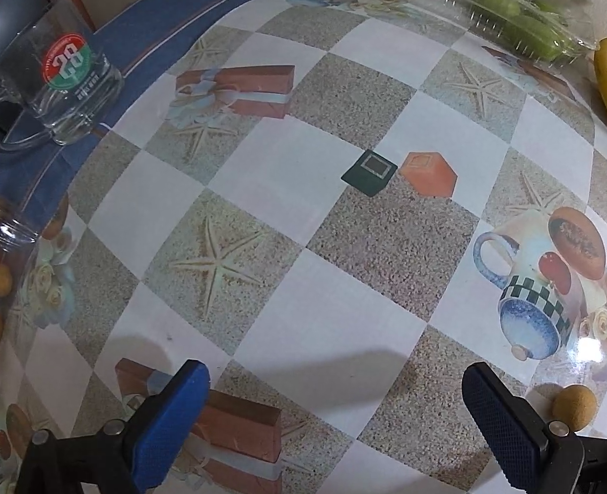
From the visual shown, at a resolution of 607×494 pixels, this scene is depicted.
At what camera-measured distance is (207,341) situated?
13.2 cm

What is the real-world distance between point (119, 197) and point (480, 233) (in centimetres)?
20.5

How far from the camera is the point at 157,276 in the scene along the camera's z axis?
144mm

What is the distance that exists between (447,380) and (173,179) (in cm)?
17.5

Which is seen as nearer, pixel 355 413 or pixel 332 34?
pixel 355 413

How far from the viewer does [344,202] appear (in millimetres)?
145

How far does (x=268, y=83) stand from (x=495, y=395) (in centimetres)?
20.0

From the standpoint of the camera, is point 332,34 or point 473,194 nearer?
point 473,194

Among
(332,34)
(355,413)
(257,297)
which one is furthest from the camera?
(332,34)

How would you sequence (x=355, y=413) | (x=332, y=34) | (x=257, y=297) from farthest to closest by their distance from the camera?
(x=332, y=34) → (x=257, y=297) → (x=355, y=413)

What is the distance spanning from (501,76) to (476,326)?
0.592 ft

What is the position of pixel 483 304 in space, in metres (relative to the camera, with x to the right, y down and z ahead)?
(0.084, 0.026, 0.123)

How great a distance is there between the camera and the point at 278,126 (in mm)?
164

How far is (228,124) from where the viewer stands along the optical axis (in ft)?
0.554

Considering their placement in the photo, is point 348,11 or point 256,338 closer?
point 256,338

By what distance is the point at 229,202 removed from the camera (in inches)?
6.00

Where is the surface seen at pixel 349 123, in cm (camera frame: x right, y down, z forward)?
(2.4, -6.9, 15.9)

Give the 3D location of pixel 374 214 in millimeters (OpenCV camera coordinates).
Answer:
(34, -15, 142)

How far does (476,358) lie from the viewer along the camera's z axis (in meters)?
0.116

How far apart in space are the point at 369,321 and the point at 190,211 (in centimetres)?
10.6

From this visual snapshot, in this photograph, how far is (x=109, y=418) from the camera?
123 mm

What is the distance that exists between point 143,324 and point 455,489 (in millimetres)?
174

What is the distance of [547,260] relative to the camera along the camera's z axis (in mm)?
124
